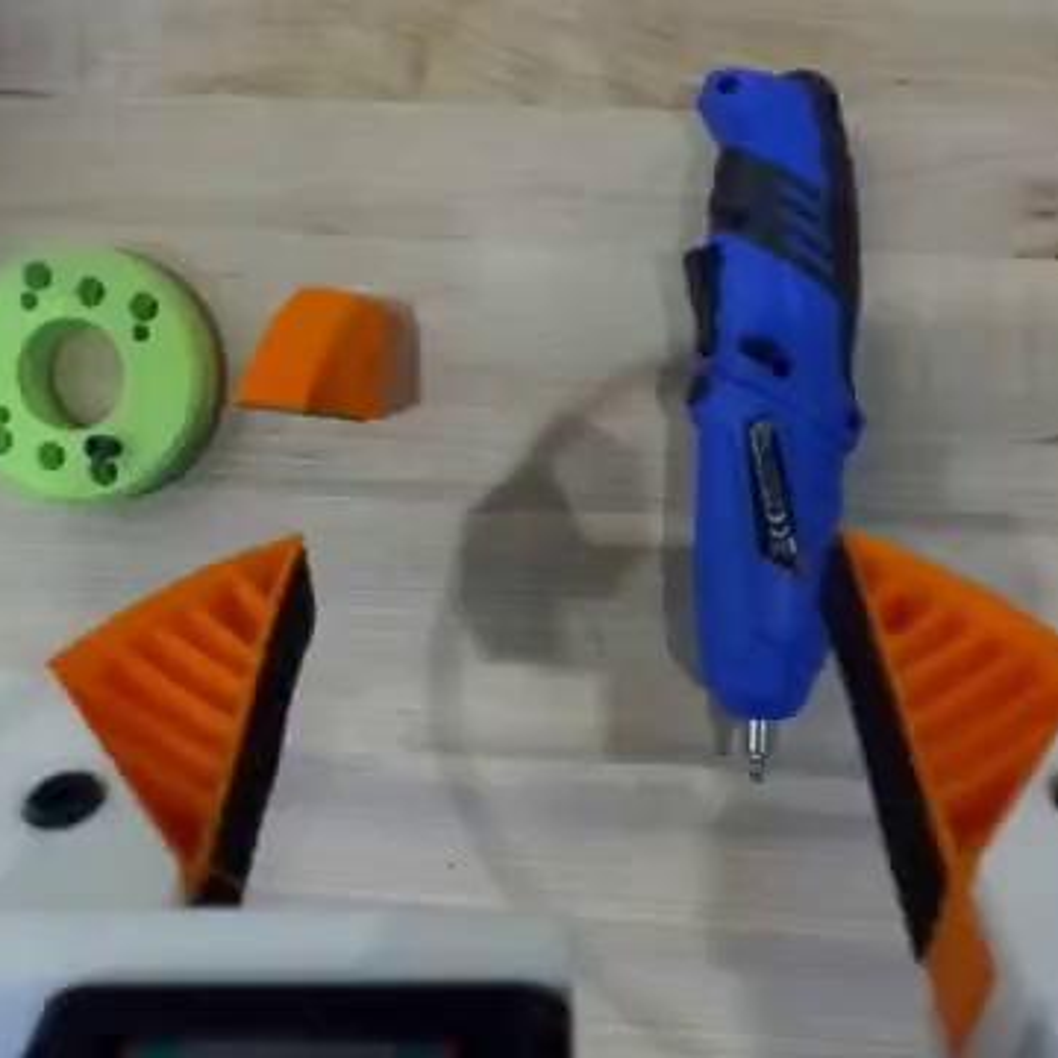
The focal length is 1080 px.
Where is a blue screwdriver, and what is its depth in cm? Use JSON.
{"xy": [777, 283], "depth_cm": 33.0}
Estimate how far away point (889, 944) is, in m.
0.379
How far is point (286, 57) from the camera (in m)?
0.373
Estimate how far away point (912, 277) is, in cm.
36.4
